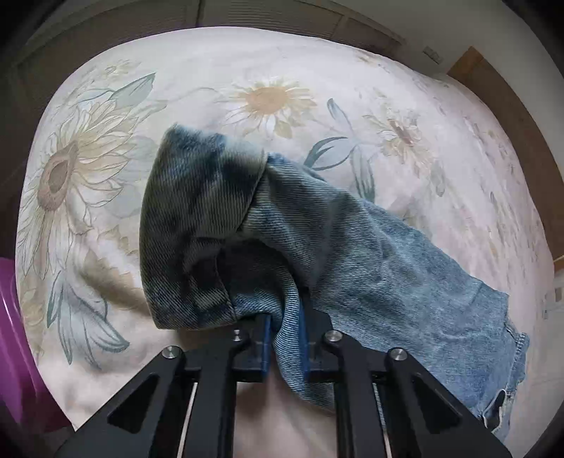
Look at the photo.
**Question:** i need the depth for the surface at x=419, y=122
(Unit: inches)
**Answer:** 11.0 inches

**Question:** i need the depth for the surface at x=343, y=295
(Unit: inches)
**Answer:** 4.8 inches

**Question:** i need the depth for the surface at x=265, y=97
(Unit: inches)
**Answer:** 7.7 inches

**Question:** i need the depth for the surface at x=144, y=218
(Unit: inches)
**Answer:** 3.1 inches

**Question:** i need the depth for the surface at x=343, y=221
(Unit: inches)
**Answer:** 4.5 inches

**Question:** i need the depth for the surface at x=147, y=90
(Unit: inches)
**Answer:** 6.3 inches

